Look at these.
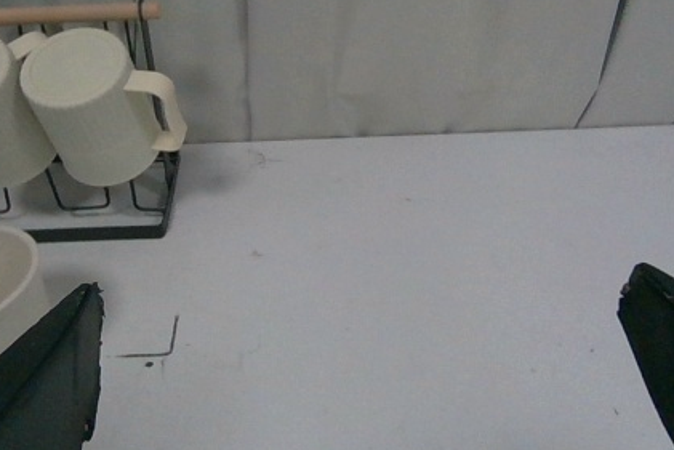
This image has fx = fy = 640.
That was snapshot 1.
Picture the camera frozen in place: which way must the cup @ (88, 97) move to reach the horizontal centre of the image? right
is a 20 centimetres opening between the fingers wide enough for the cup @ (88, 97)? yep
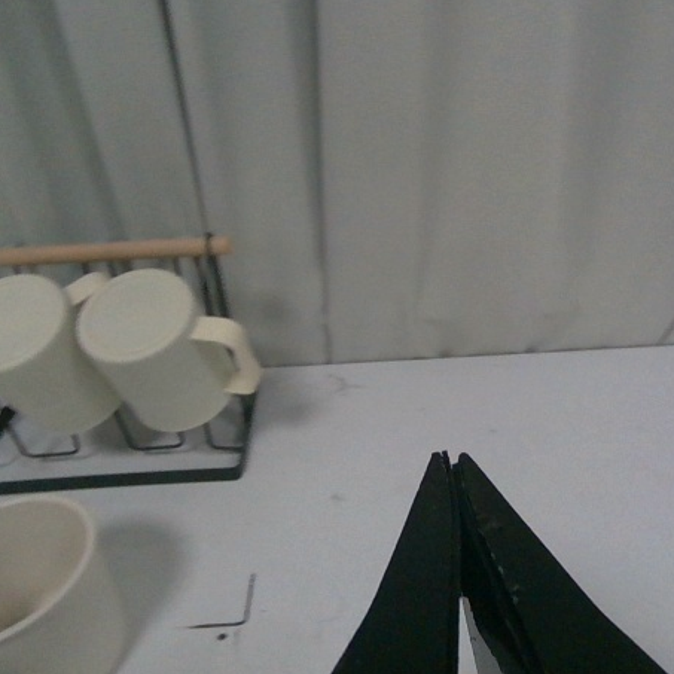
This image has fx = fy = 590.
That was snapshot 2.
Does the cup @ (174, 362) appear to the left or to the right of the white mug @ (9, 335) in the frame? right
